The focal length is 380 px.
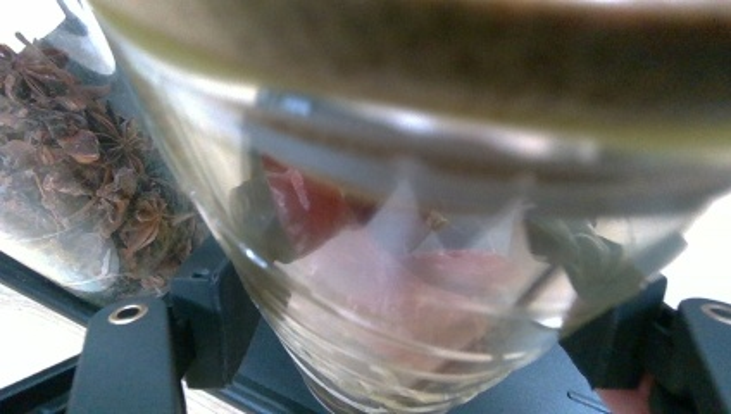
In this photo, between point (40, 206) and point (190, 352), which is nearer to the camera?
point (190, 352)

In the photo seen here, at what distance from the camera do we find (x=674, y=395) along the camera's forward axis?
0.211 feet

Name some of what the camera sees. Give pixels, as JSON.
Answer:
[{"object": "jar", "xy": [406, 259]}]

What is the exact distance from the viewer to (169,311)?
2.60 inches

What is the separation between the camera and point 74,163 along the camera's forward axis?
116 millimetres

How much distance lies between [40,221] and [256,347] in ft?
0.288

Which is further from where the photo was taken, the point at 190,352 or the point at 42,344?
the point at 42,344

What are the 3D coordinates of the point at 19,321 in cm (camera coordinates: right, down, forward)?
(-15.5, 5.2, 16.7)

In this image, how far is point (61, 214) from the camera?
12.2 centimetres

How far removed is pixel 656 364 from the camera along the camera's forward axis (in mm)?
68

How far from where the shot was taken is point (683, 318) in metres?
0.063

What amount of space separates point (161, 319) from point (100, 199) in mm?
86

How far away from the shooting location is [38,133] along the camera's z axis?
4.35 inches

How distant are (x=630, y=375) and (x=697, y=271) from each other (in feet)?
0.544

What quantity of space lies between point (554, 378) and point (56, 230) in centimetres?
19.1

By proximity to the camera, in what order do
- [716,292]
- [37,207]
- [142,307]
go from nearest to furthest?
[142,307] < [37,207] < [716,292]

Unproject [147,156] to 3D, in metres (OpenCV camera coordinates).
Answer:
(-0.077, -0.018, 0.132)

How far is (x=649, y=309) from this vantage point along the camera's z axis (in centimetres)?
6.9
